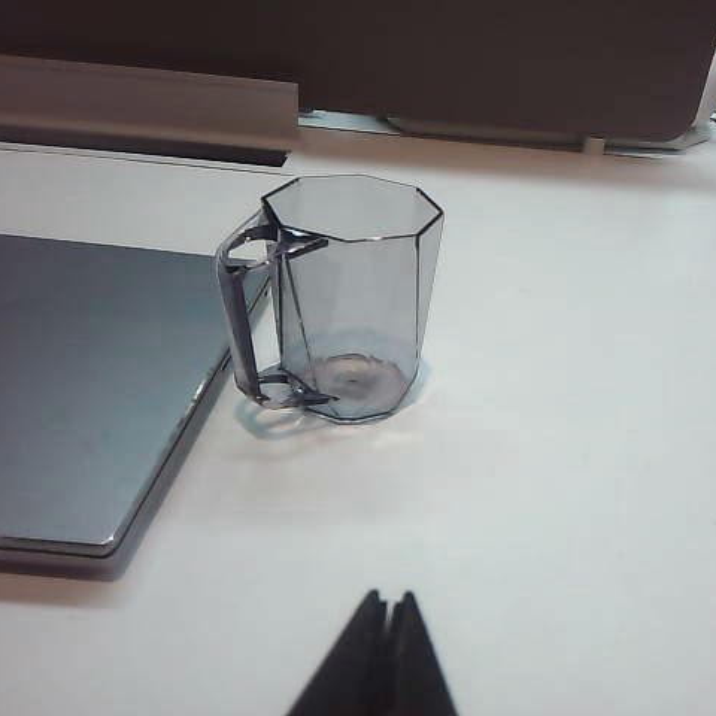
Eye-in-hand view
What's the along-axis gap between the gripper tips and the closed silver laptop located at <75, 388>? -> Roughly 188 mm.
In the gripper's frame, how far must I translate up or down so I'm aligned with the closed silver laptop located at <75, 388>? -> Down 91 mm.
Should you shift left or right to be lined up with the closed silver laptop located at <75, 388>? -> Left.
